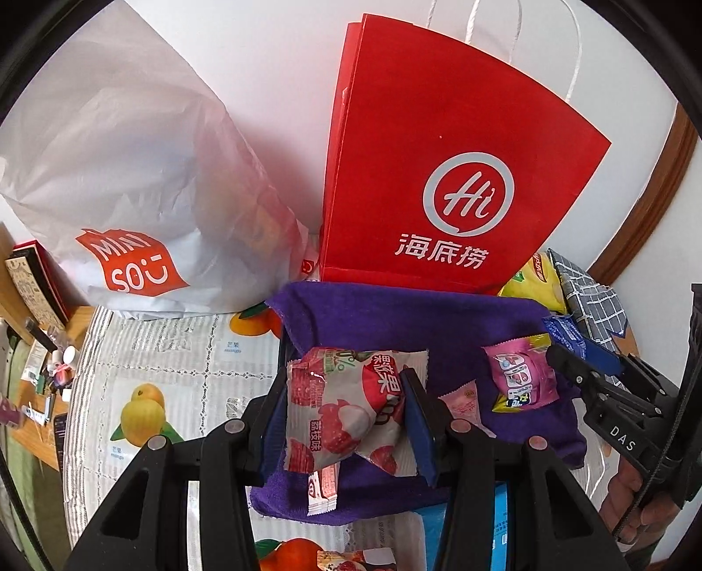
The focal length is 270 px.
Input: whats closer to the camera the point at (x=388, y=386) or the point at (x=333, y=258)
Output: The point at (x=388, y=386).
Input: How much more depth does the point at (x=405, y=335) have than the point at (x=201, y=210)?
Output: Approx. 0.132 metres.
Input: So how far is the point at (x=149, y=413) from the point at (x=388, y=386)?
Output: Approx. 0.231 metres.
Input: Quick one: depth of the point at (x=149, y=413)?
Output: Approx. 0.178 metres.
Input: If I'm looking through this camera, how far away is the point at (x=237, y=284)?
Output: Approx. 0.219 metres.
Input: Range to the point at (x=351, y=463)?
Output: Approx. 0.190 metres.
